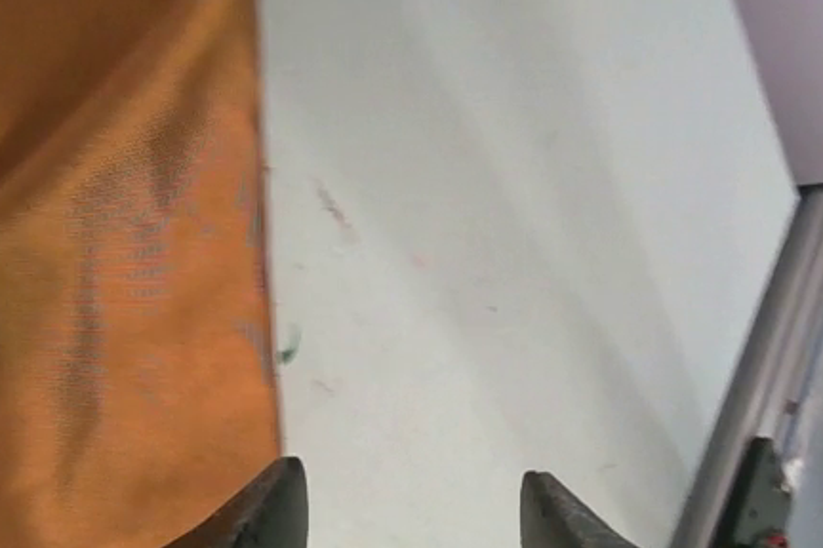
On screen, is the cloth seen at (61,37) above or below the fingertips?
In the image, the cloth seen at (61,37) is above the fingertips.
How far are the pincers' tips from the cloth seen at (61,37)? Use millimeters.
The gap is 127 mm.
